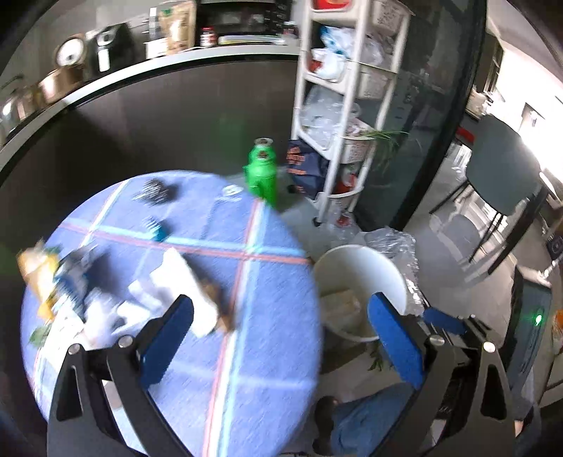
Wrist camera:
Let me know the depth of the surface at x=461, y=221. I need it in cm.
Answer:
138.1 centimeters
How far into the scene is the round counter at pixel x=267, y=352, counting from the camera in cm?
Answer:
21.2 centimeters
Tell me which of the white carton at pixel x=187, y=281 and the tall white shelf rack at pixel x=334, y=81 is more distant from the lens.
Answer:
the tall white shelf rack
Let me check the distance from the tall white shelf rack at pixel x=334, y=81 to the round counter at pixel x=267, y=352. I need it in cm.
Answer:
79.3 centimeters
in the picture how much farther away the surface at x=276, y=157 is than the surface at x=128, y=121
I need it in cm.
Answer:
55.5 centimeters
For this image, is the camera closer to the green jug at pixel x=262, y=172 or not, when compared with the surface at x=144, y=263?
Answer:
no
